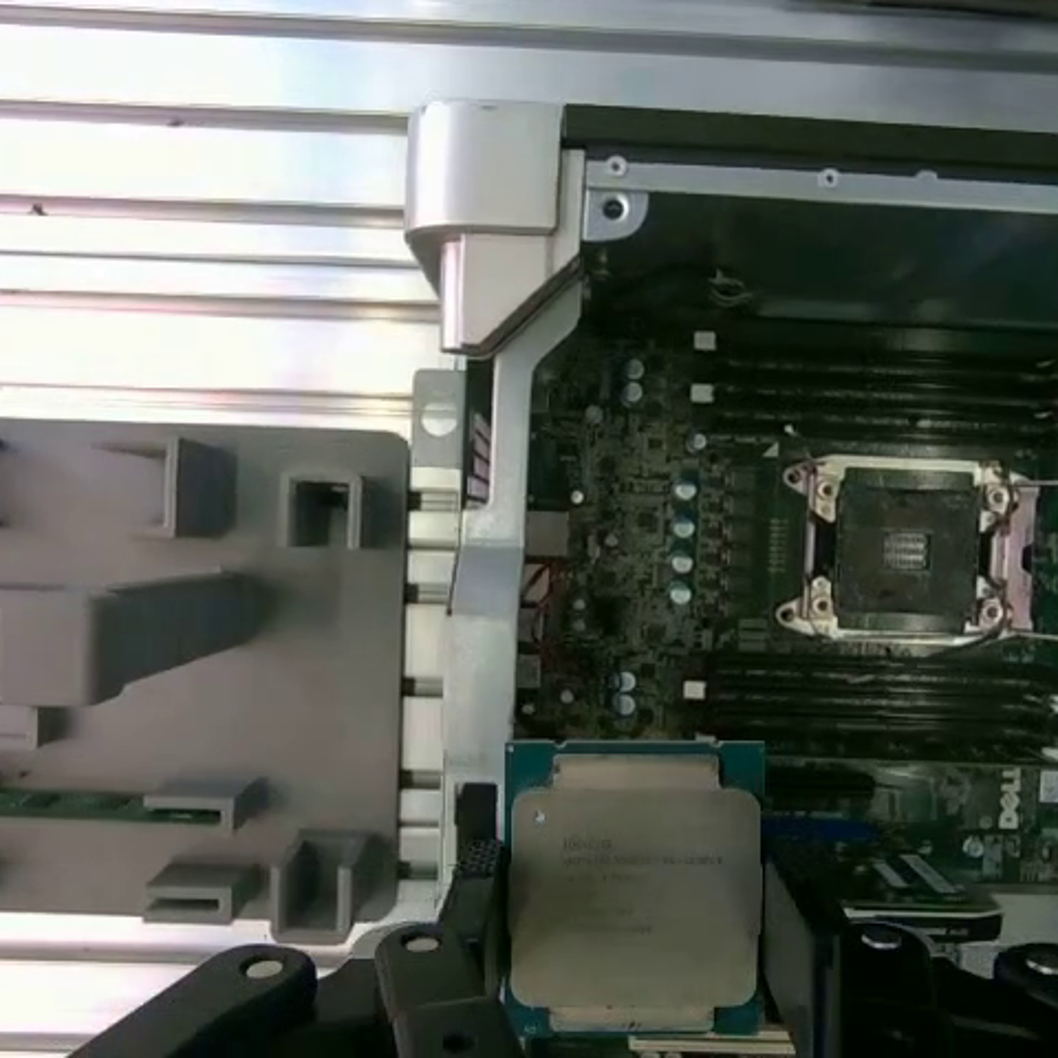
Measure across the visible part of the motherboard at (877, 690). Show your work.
Real size: about 21.8 cm
Edge pixels: (864, 902), (899, 334)
Size in pixels = sqrt((899 - 864)^2 + (902 - 334)^2) = 569 px
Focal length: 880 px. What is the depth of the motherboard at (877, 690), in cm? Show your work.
Depth = focal length * real size / size in pixels = 880 * 21.8 / 569 = 33.7 cm
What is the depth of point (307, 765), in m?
0.367
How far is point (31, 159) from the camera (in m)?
0.365
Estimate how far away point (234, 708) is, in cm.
36.5
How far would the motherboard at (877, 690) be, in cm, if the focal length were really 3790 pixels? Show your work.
Depth = focal length * real size / size in pixels = 3790 * 21.8 / 569 = 145.2 cm
